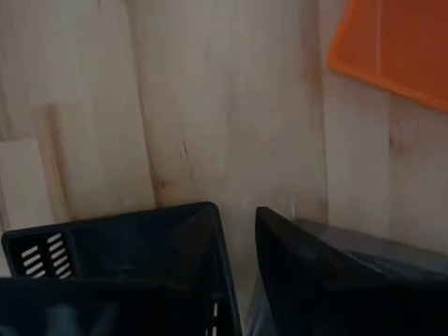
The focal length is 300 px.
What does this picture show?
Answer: It shows a dim view from above of a wooden surface with a dark slotted container, part of an orange item and a greyish see-through item around the edges.
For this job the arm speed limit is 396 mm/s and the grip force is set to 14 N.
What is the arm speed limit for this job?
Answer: The arm speed limit is 396 mm/s.
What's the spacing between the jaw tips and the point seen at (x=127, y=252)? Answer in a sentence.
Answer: Measured at the fingertips, my distance to the point seen at (x=127, y=252) is 18.0 cm.
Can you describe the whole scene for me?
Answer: The camera looks down on a light wooden surface in dim light. A dark slotted container is at the lower left, part of an orange item shows at the upper right, and something greyish and see-through is at the lower right. Dark shapes, probably the gripper, cover part of the bottom edge.
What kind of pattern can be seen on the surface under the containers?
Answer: It has a pale wood grain with plank seams and a few darker streaks and knots.
